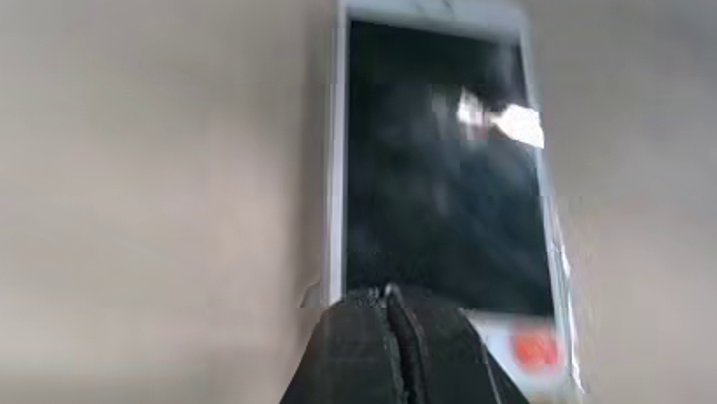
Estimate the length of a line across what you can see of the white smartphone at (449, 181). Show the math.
Real size ≈ 5.7 cm
Edge pixels: (327, 177), (548, 186)
Size in the image = √((548 − 327)² + (186 − 177)²) = 221 px
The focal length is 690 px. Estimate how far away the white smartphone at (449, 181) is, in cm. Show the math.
Distance = focal length × real size ÷ size in the image = 690 × 5.7 ÷ 221 = 17.8 cm
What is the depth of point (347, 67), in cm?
18.5
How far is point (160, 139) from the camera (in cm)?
16.7
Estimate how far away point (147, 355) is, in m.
0.14
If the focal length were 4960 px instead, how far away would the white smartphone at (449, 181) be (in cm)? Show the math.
Distance = focal length × real size ÷ size in the image = 4960 × 5.7 ÷ 221 = 127.9 cm
